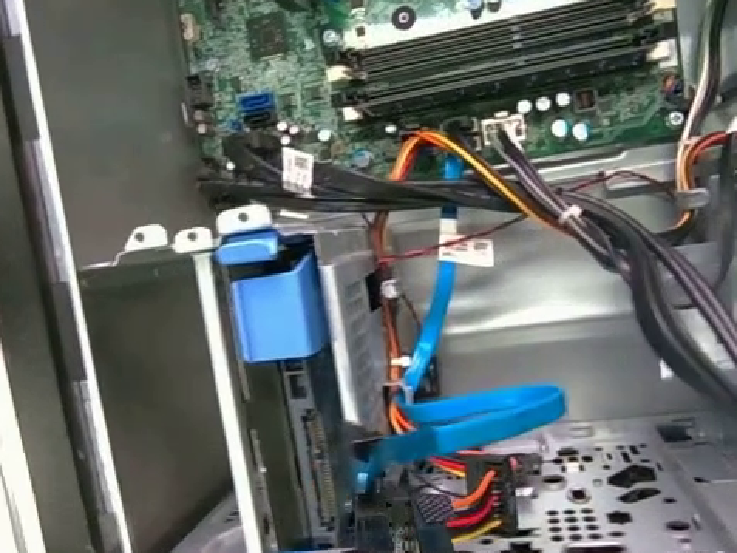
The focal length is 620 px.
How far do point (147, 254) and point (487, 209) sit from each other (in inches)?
5.64

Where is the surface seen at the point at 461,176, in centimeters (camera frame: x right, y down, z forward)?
(4.1, -4.4, 27.4)

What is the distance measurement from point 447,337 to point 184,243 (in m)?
0.183

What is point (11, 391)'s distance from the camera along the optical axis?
0.190m

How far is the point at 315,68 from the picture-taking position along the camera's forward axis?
1.051ft

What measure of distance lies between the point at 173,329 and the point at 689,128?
254 millimetres

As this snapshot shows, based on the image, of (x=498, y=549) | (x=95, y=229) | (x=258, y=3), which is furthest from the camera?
(x=258, y=3)

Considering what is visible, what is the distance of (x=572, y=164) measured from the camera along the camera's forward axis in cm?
30.3

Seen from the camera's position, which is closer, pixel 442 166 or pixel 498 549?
pixel 498 549

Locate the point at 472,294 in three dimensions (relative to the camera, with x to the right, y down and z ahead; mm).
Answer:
(56, 10, 334)

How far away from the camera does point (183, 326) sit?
29.7 centimetres

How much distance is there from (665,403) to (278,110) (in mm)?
253

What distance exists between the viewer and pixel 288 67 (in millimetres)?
323

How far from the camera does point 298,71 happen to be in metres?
0.322

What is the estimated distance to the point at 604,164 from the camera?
0.991 feet

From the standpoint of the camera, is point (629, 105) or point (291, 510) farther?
point (629, 105)

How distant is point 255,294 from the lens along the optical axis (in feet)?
0.619

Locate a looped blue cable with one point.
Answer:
[475,420]
